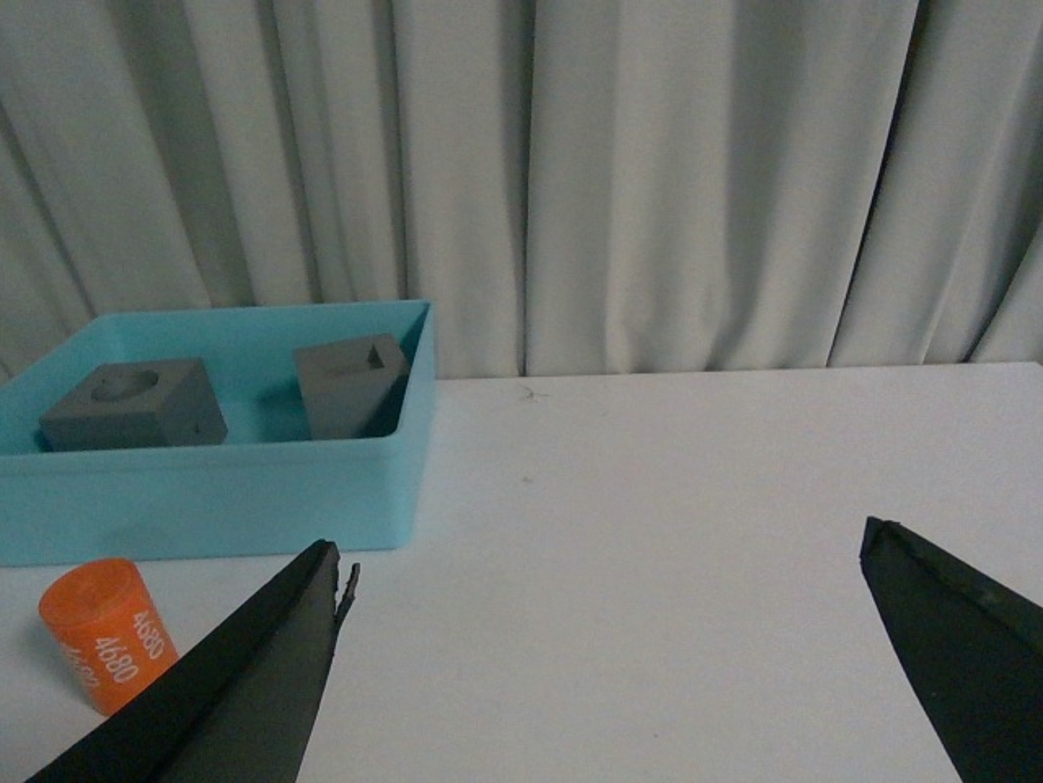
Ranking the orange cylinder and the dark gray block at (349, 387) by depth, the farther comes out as the dark gray block.
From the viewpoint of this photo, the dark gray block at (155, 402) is 50 centimetres away.
